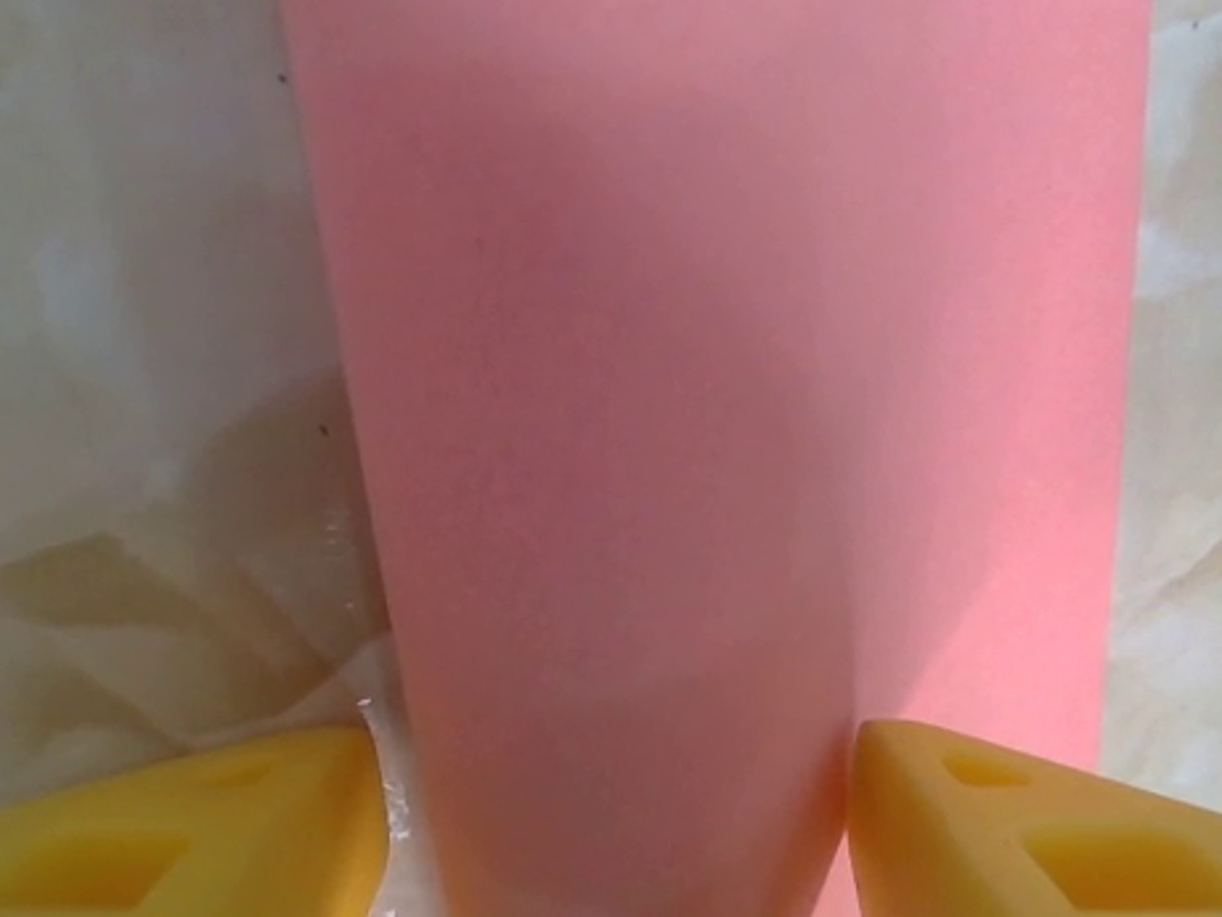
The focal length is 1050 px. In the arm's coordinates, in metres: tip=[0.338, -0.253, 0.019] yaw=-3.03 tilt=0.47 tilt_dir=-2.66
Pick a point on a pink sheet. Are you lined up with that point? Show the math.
Pink sheet: pixel (717, 59)
Where the gripper would land: (607, 766)
Gap right in the picture ≈ 0.010 m
Gap up in the picture ≈ 0.061 m
Picture right, in the arm's axes = (cos(yaw), sin(yaw)) = (cos(-3.03), sin(-3.03)) = (-0.994, -0.111)
Picture up, in the arm's axes = (-sin(yaw), cos(yaw)) = (0.111, -0.994)
Move = gap right * picture right + gap up * picture up = 0.010 * (-0.994, -0.111) + 0.061 * (0.111, -0.994) = (-0.003, -0.062) m
Goal = tip + move = (0.338, -0.253) + (-0.003, -0.062) = (0.335, -0.315) m
Length of the move = sqrt((-0.003)^2 + (-0.062)^2) = 0.062 m
Lined up (within 0.02 m)? 0.062 >= 0.02, so no
